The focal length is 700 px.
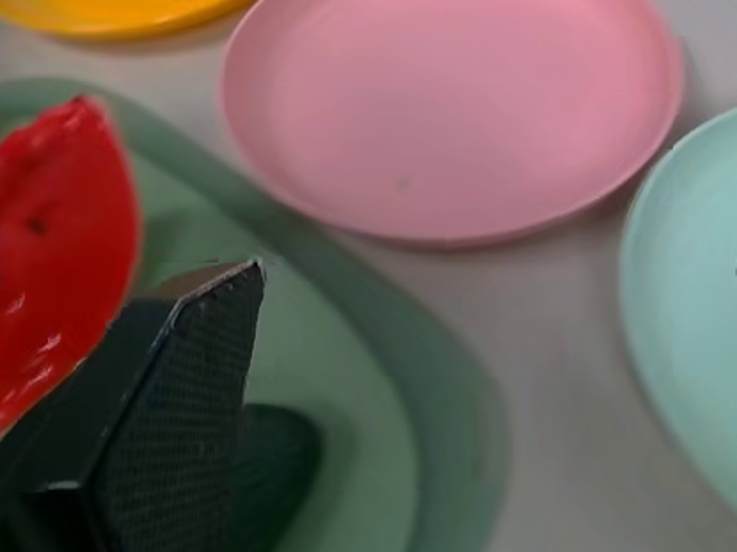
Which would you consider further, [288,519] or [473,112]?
[473,112]

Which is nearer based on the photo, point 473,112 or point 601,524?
point 601,524

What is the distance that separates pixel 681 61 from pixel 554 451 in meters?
0.17

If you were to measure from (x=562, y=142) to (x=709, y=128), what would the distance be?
55mm

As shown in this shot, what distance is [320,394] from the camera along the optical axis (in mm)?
224

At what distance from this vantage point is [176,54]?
0.34 meters

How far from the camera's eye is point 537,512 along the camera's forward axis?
0.650 ft

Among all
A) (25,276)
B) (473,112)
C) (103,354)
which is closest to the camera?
(103,354)

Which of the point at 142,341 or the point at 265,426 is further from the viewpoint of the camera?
the point at 265,426

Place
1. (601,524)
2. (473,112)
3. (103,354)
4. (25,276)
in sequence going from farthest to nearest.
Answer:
1. (473,112)
2. (25,276)
3. (601,524)
4. (103,354)

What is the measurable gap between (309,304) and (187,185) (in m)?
0.08

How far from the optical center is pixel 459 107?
289mm

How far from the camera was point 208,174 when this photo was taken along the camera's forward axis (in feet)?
0.94

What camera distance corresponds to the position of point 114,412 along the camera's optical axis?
64mm

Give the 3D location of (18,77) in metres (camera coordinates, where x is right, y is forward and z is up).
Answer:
(-0.167, 0.345, 0.096)

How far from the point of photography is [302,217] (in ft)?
0.88

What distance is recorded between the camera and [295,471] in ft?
0.69

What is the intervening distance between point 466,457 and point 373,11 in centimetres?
21.9

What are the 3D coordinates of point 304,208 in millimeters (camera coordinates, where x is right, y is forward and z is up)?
(-23, 261, 25)

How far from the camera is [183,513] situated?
7.5cm

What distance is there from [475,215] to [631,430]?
9.2cm

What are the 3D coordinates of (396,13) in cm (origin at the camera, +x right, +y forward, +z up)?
(1.4, 32.8, 12.6)

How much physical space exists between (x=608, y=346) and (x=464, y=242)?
0.197 feet
